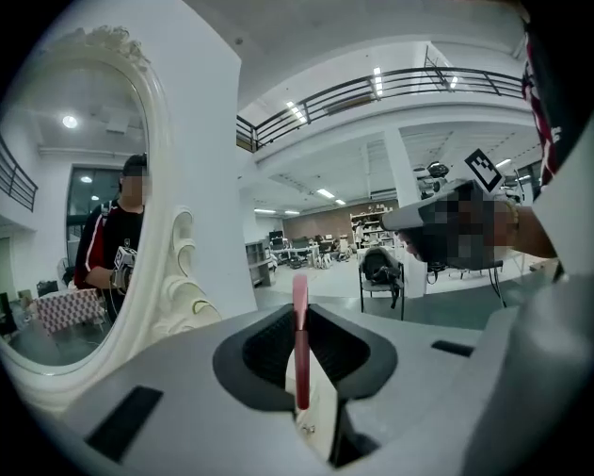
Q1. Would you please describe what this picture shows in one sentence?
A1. A fisheye view from a gripper shows a slim pink stick held upright in front, with an ornate mirror reflecting a person on the left and a bright, open room with chairs and an upper-level railing behind.

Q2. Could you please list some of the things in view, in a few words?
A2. Mirror, pink stick, gripper, chair, railing, ceiling lights, person

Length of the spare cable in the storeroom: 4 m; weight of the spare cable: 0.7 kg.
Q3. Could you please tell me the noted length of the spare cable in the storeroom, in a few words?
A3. 4 m

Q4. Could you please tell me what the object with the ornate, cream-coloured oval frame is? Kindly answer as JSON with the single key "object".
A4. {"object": "mirror"}

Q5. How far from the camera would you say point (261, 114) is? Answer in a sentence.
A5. That's 288.5 cm.

